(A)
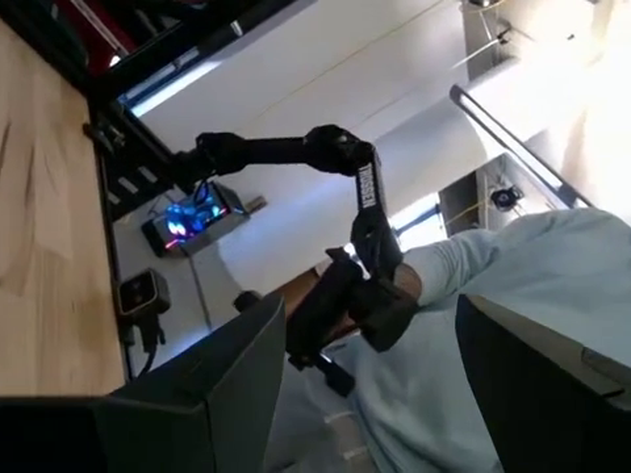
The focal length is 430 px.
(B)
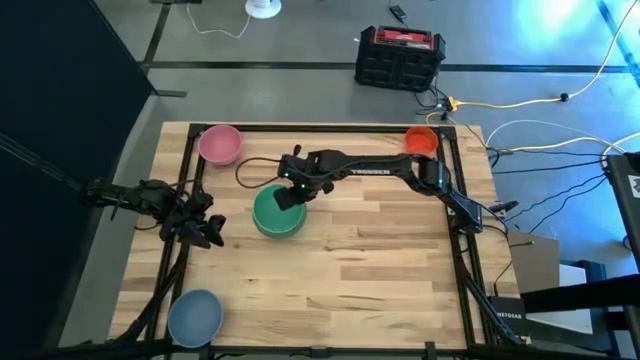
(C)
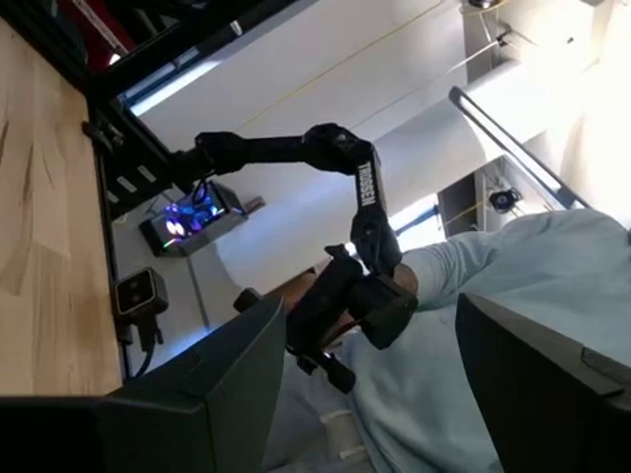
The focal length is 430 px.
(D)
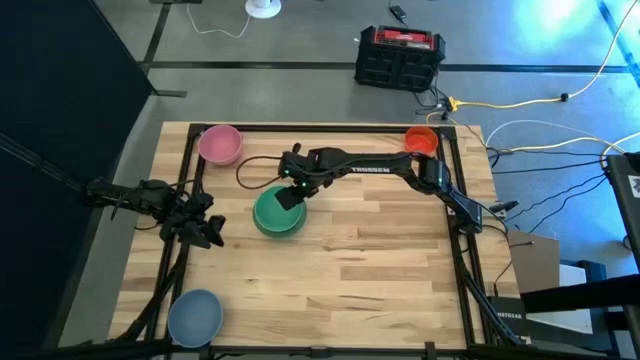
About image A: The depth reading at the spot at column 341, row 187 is 354cm.
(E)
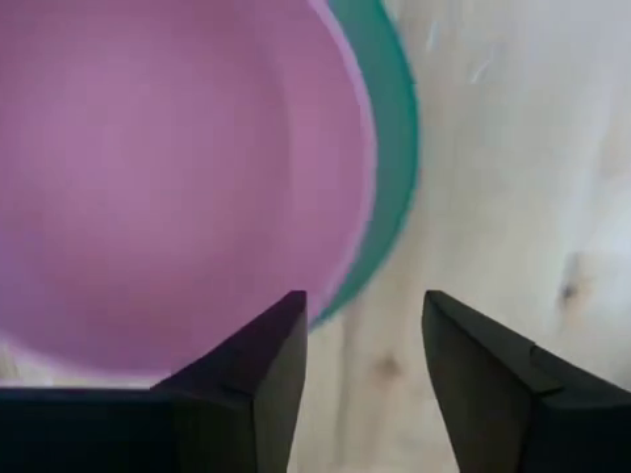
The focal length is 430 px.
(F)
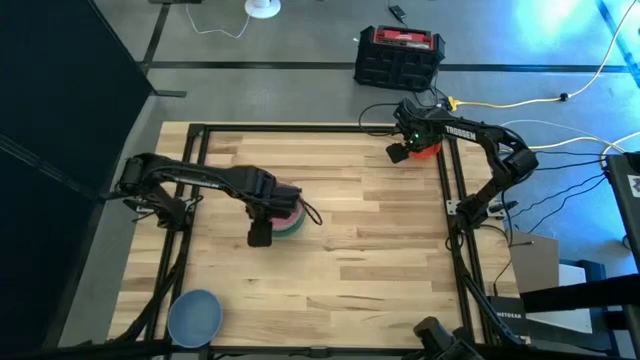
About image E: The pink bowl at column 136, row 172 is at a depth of 22cm.
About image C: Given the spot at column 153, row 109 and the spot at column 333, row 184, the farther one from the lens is the spot at column 333, row 184.
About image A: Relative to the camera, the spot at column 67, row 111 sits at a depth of 61cm.
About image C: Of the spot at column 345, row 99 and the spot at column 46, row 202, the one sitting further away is the spot at column 345, row 99.
